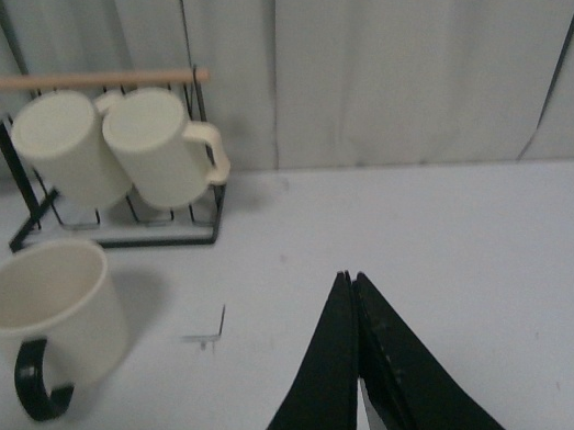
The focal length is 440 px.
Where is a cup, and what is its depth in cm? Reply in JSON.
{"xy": [49, 303], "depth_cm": 37.2}
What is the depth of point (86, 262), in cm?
35.7
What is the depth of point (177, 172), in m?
0.410
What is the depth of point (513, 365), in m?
0.352
